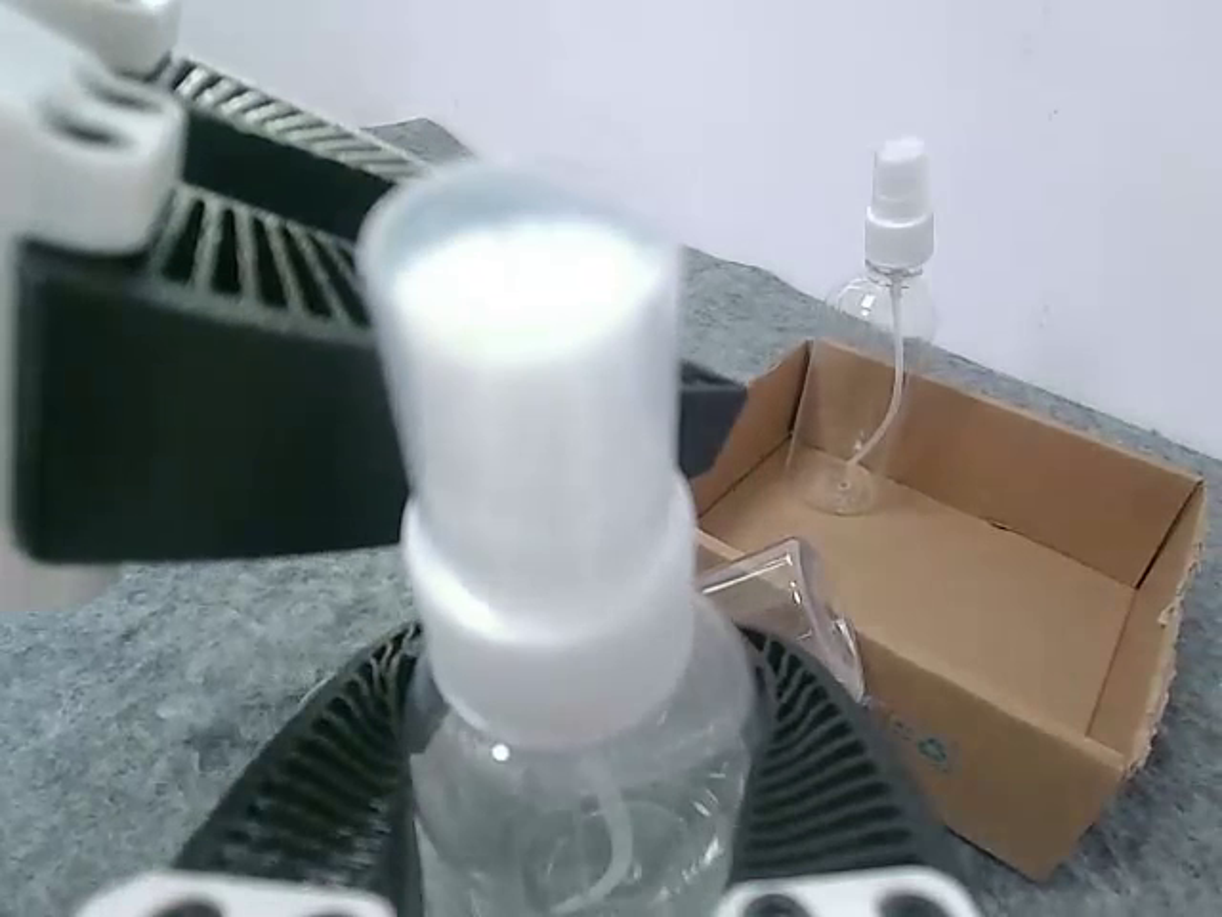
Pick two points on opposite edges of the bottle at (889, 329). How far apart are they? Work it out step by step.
True span ≈ 4.4 cm
Edges: (832, 315), (930, 340)
Span in the image = √((930 − 832)² + (340 − 315)²) = 101 px
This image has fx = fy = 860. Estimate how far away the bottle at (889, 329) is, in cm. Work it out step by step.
Distance = focal length × true span ÷ span in the image = 860 × 4.4 ÷ 101 = 37.5 cm
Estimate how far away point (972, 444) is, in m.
0.389
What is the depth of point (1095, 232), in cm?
47.7
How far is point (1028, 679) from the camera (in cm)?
34.5
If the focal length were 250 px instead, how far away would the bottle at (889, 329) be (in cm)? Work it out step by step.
Distance = focal length × true span ÷ span in the image = 250 × 4.4 ÷ 101 = 10.9 cm
